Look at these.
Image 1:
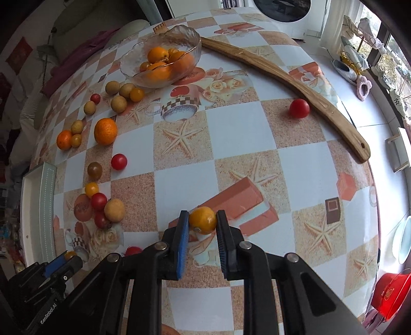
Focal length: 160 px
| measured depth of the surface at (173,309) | 125 millimetres |
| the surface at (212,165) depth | 155 millimetres |
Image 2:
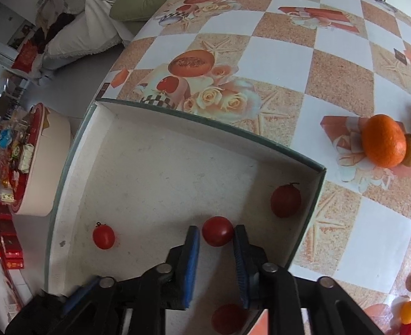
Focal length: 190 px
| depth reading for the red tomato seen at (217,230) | 111 millimetres |
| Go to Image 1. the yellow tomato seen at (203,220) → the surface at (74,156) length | 254 millimetres |
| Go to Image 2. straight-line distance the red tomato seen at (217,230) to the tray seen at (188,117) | 75 millimetres |
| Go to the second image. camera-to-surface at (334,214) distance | 106 millimetres |
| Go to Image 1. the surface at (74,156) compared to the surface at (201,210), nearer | The surface at (201,210) |
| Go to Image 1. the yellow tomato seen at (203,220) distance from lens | 105 millimetres |
